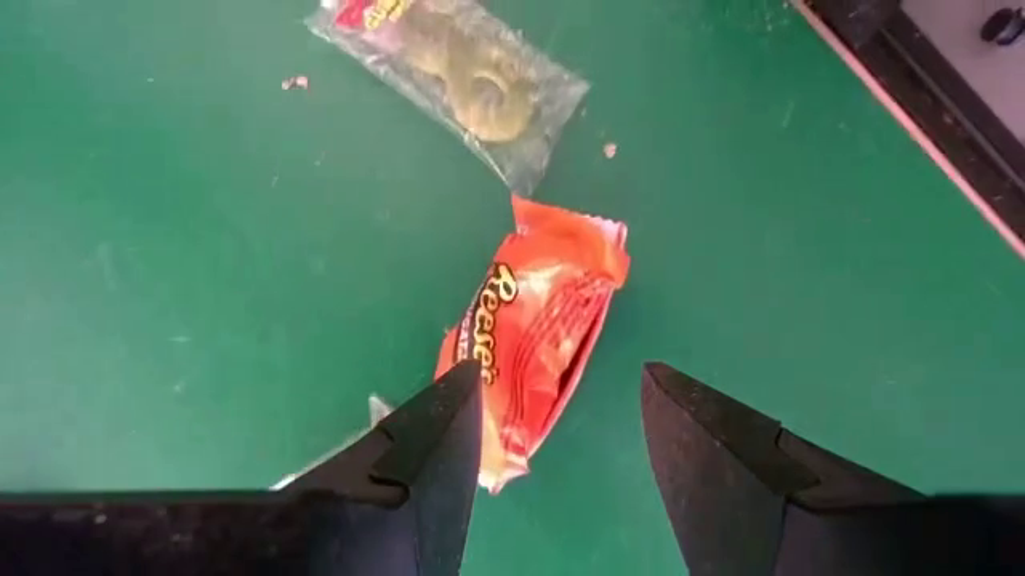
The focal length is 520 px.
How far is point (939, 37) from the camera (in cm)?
15.8
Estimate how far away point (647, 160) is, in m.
0.155
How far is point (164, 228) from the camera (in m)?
0.150
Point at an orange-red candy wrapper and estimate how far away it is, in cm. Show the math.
Position in the image: (529, 328)
Edge pixels: (467, 314), (582, 370)
Span in pixels = sqrt((582 - 467)^2 + (370 - 314)^2) = 128 px
True span ≈ 3.7 cm
Depth = focal length * true span / span in pixels = 520 * 3.7 / 128 = 15.0 cm
